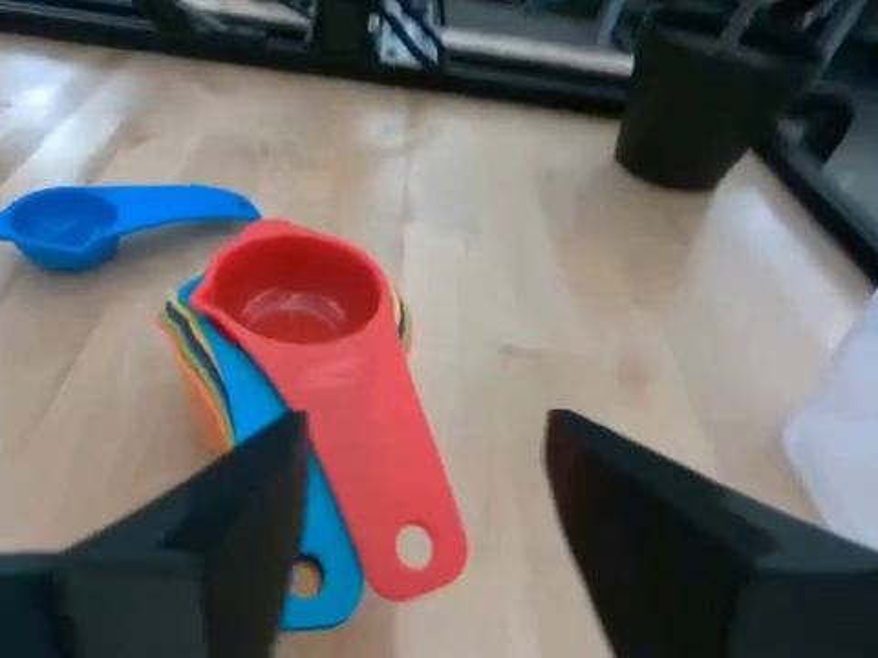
**If you subtract the horizontal image position of the dark blue cup at pixel (110, 220) from that of the red cup at pixel (293, 302), measured from the left edge, is the result positive?**
yes

**From the camera's view, which side of the dark blue cup at pixel (110, 220), left or right, is nearer to the gripper?**
right

